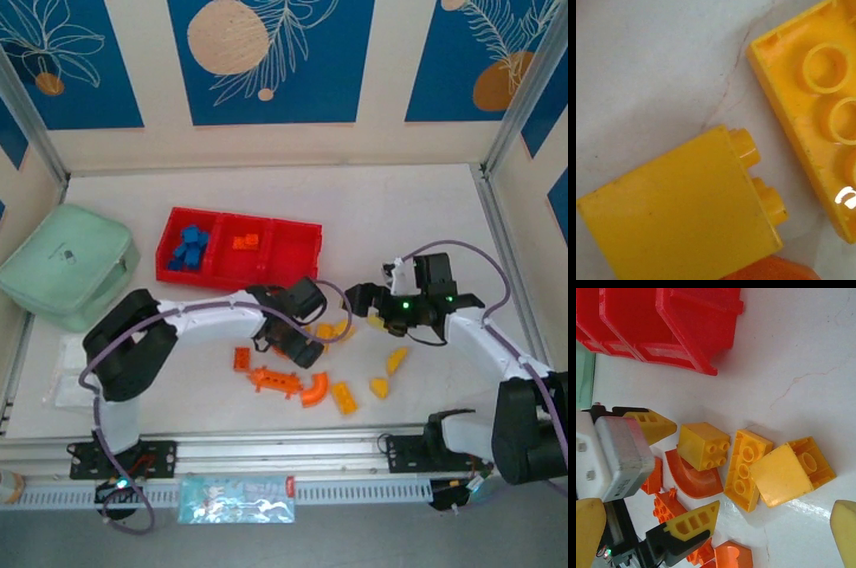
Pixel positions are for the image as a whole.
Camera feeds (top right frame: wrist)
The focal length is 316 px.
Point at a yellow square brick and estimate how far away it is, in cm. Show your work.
Position in the image: (676, 217)
Edges: (656, 158), (719, 278)
Size in the image = √((719 − 656)² + (278 − 158)²) = 136 px
Physical size ≈ 3.1 cm
Distance = focal length × physical size ÷ size in the image = 316 × 3.1 ÷ 136 = 7.2 cm
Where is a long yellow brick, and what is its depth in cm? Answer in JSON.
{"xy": [848, 144], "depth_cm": 8.6}
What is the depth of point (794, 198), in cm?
10.1
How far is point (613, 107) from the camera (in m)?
0.098
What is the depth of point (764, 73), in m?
0.084
